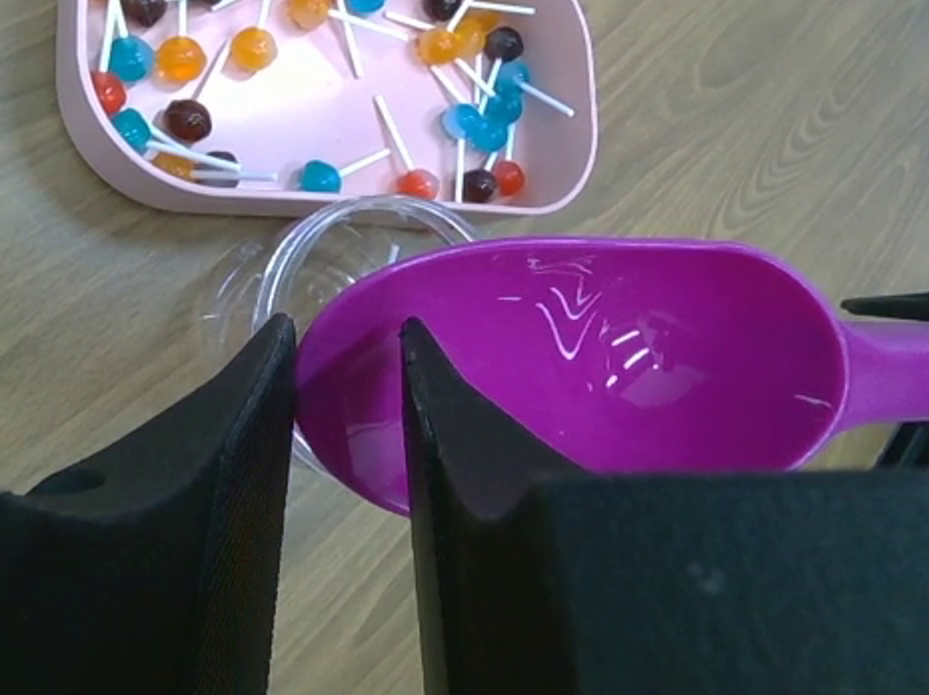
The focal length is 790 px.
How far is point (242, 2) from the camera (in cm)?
26.6
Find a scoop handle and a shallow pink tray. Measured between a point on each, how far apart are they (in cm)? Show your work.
Scoop handle: at (916, 372), depth ≈ 17.9 cm
Shallow pink tray: at (298, 112), depth ≈ 27.4 cm
Difference across the image ≈ 17.0 cm
Depth difference = 27.4 − 17.9 = 9.5 cm
Distance = √(difference across the image² + depth difference²) = √(17.0² + 9.5²) = 19.5 cm
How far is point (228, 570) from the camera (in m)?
0.08
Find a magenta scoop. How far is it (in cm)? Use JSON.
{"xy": [644, 354], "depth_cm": 17.7}
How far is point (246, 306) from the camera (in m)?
0.26
